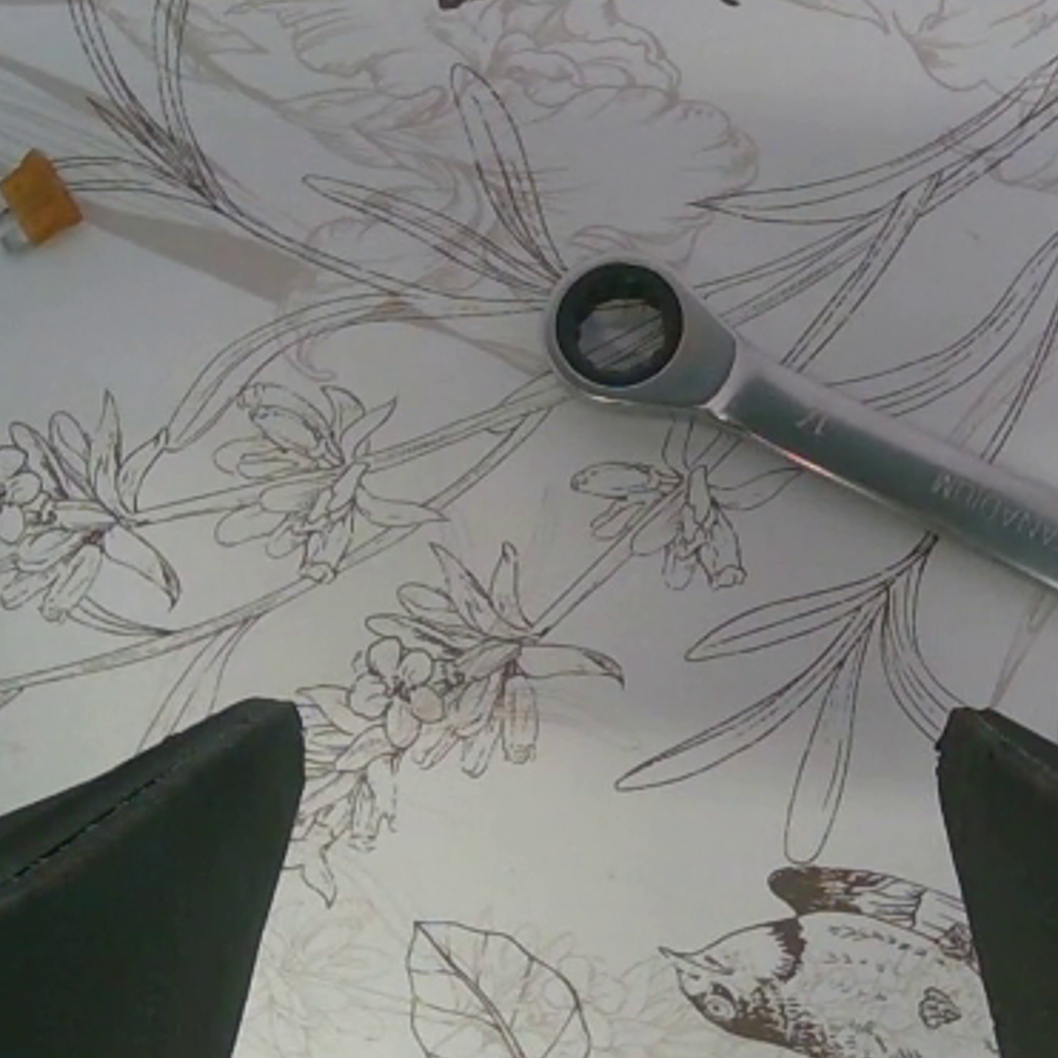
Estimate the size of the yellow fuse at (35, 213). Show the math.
True size ≈ 1.8 cm
Opposite edges: (12, 172), (50, 239)
Apparent size = √((50 − 12)² + (239 − 172)²) = 77 px
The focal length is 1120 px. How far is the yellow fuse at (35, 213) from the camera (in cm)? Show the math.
Depth = focal length × true size ÷ apparent size = 1120 × 1.8 ÷ 77 = 26.2 cm
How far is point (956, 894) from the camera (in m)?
0.218
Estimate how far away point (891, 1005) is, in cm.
21.6
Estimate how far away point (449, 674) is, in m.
0.232
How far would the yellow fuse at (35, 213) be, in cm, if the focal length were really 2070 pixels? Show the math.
Depth = focal length × true size ÷ apparent size = 2070 × 1.8 ÷ 77 = 48.4 cm
